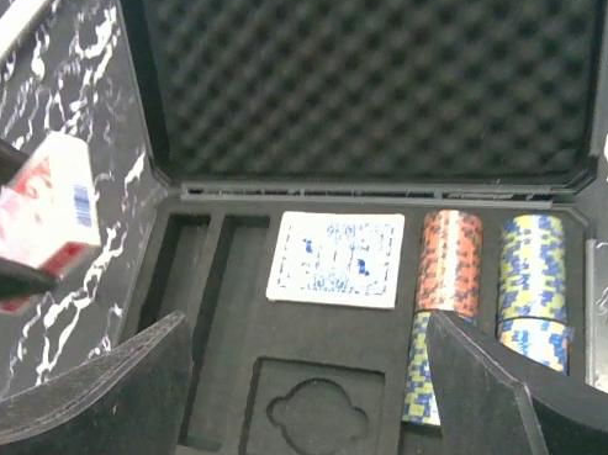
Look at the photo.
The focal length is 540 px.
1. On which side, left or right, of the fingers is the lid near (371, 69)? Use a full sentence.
To bring the tool in line with the lid near (371, 69), nudge it right.
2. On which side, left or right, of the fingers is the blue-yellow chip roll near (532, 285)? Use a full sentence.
To bring the tool in line with the blue-yellow chip roll near (532, 285), nudge it right.
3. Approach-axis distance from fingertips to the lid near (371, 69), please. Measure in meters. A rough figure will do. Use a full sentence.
Looking down the gripper's axis, the fingertips are behind the lid near (371, 69) by 0.26m.
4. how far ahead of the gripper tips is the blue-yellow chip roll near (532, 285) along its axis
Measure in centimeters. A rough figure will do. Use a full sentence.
The along-axis distance from the fingertips to the blue-yellow chip roll near (532, 285) works out to 11cm.
